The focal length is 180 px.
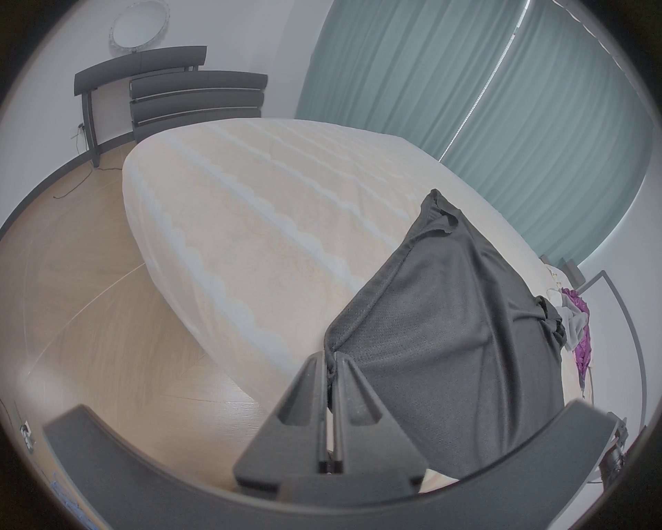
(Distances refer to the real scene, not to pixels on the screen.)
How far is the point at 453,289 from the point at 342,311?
14.1 centimetres

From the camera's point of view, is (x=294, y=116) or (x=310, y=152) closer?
(x=310, y=152)

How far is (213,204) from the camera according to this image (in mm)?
140

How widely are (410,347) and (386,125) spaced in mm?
1825

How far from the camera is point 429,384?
0.376 ft

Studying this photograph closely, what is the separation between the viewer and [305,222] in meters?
0.160

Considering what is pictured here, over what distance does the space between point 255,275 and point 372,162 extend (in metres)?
0.357

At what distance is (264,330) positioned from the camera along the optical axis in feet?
0.339

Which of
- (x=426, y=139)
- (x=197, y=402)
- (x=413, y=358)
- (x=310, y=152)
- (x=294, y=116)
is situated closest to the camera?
(x=413, y=358)

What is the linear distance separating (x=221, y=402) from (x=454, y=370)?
0.515 m

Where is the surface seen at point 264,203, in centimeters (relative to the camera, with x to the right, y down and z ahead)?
(-6.2, -5.9, 15.9)

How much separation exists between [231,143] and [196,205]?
0.151 metres

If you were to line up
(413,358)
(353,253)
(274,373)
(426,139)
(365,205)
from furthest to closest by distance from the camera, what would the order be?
(426,139) > (365,205) > (353,253) > (413,358) > (274,373)

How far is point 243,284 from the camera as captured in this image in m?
0.113

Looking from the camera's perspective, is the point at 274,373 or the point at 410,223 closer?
the point at 274,373

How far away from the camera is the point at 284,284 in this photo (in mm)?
122

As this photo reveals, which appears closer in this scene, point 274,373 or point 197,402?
point 274,373

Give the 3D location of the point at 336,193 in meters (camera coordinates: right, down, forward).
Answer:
(0.008, -0.087, 0.208)

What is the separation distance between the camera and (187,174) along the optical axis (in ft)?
0.495

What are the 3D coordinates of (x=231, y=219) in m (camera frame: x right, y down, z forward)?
(-0.084, -0.039, 0.137)

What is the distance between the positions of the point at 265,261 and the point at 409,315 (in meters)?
0.123

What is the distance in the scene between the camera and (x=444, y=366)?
0.125m

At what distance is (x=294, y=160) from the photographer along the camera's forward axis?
0.763ft
